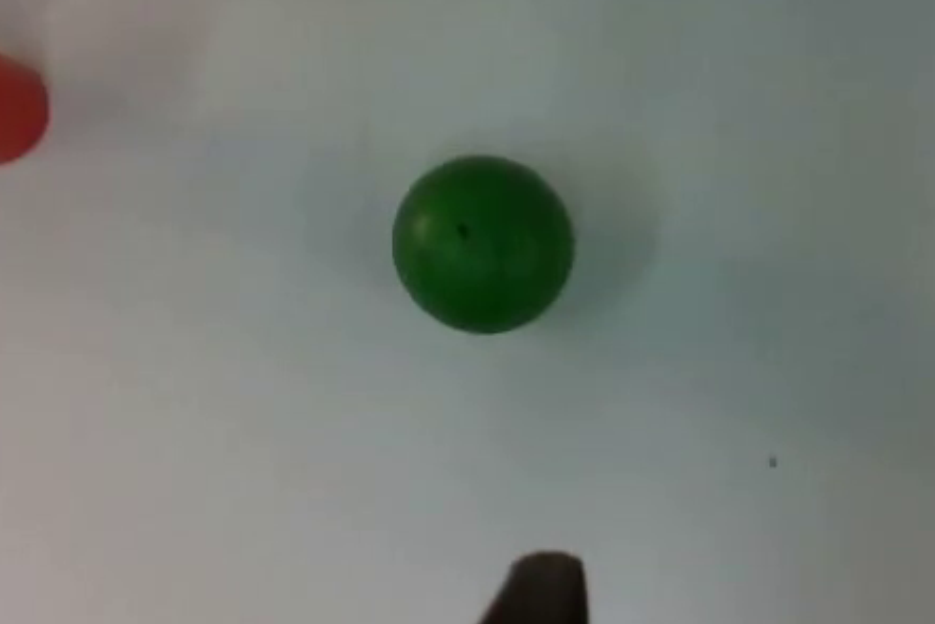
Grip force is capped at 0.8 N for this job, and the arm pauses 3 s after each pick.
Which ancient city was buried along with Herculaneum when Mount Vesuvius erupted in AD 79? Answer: Pompeii
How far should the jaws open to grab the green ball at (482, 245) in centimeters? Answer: ~4.4 centimetres.
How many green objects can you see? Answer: There is one green object in view.
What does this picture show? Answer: It shows a round green object on a pale surface, with part of a red object at the left edge and a dark tip at the bottom.
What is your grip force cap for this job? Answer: The grip force cap is 0.8 N.
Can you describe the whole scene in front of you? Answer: A pale, mostly bare surface fills the view, with a round green object near the middle and a red, rounded object cut off by the left edge. A dark tip, likely part of the gripper, pokes in from the bottom, and there is a tiny dark speck on the surface to the right.
